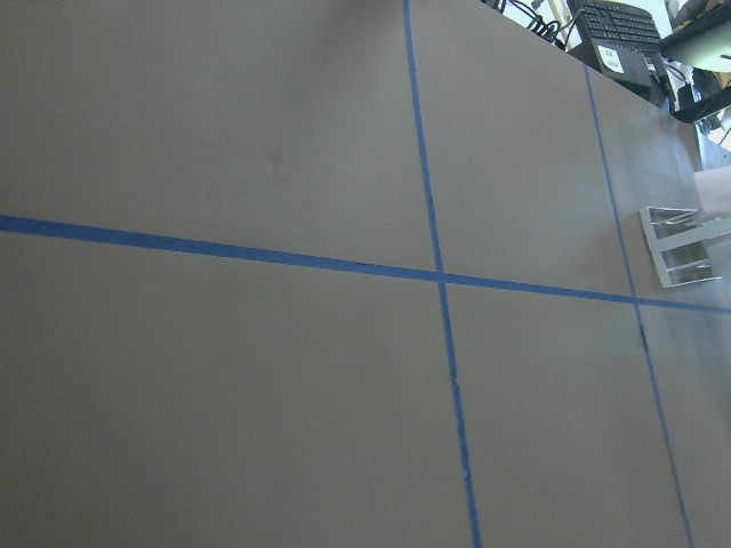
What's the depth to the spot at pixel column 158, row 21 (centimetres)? 41.2 cm
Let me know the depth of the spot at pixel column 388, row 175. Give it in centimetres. 52.5 cm
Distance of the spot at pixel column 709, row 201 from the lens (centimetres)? 78.7 cm
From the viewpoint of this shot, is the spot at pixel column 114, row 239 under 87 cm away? Yes
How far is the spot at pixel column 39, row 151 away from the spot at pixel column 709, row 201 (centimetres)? 84.9 cm
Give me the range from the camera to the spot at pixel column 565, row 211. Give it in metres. 0.714 m
